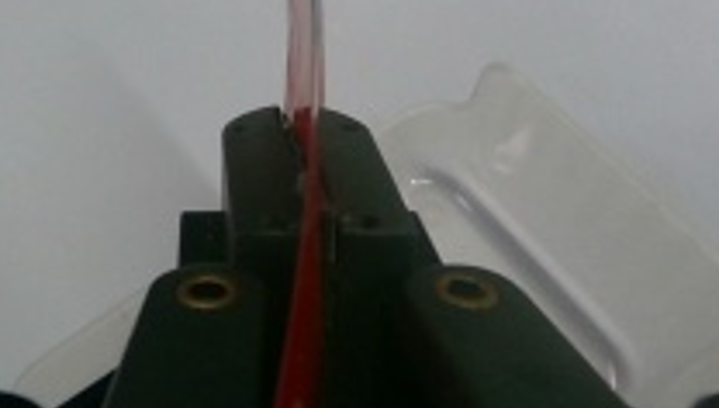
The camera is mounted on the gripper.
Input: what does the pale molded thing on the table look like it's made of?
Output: It looks like thin, translucent plastic.
Input: How far is the tray located at x=606, y=233 from where the picture was taken?
Output: 0.343 metres
Input: Which is nearest the camera out of pixel x=178, y=164 and pixel x=458, y=292?
Output: pixel x=458, y=292
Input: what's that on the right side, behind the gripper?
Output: whitish translucent tray-like piece
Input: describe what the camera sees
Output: A dark gripper holds a thin red and clear item upright over a pale surface, with a translucent molded piece lying behind it.
